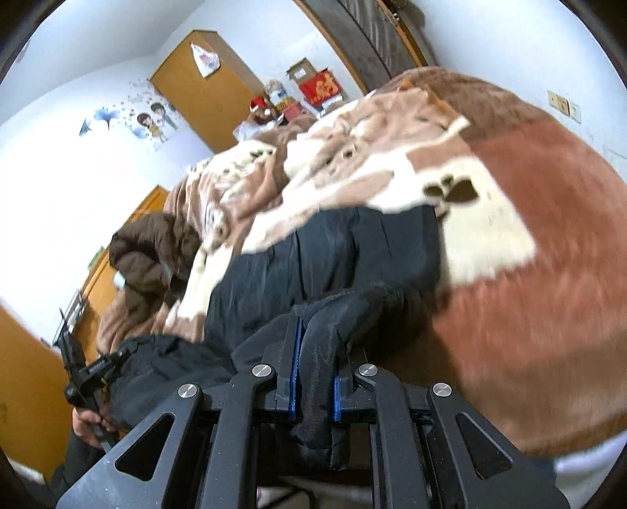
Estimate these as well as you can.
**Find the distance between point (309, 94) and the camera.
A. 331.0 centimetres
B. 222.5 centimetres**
B

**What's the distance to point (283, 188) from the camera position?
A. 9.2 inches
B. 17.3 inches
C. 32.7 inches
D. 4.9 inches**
C

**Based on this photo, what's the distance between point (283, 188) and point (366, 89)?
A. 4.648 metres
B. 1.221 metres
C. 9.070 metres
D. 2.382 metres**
D

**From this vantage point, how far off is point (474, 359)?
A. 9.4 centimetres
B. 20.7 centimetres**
B

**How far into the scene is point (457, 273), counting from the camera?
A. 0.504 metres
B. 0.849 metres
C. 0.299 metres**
C

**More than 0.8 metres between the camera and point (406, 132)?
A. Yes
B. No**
B

